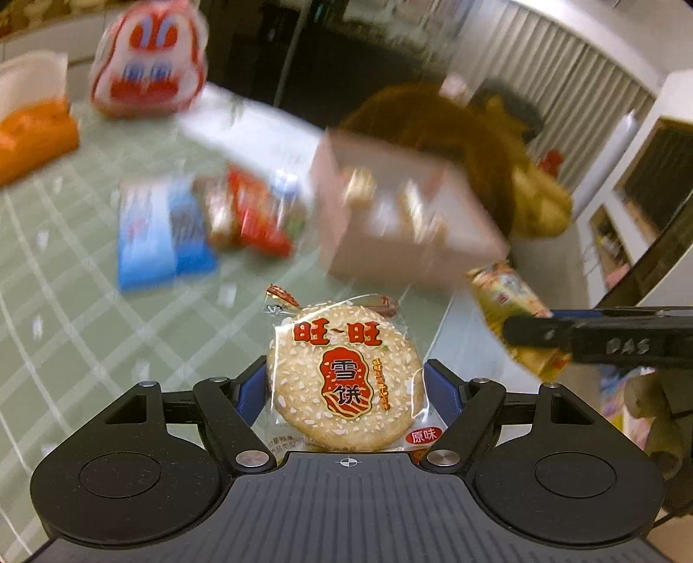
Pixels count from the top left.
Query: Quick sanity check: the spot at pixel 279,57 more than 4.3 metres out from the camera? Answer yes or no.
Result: no
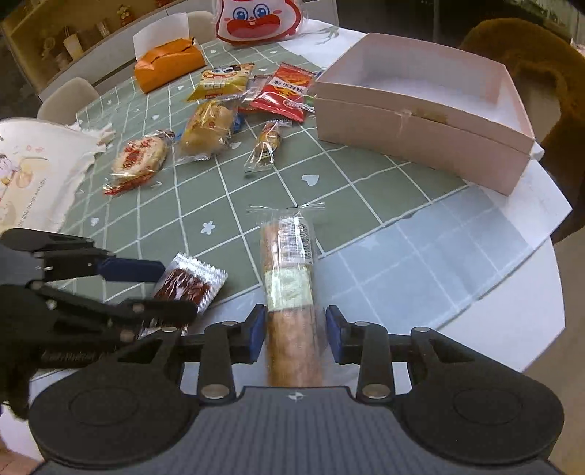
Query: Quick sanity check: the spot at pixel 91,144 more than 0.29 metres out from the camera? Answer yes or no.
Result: yes
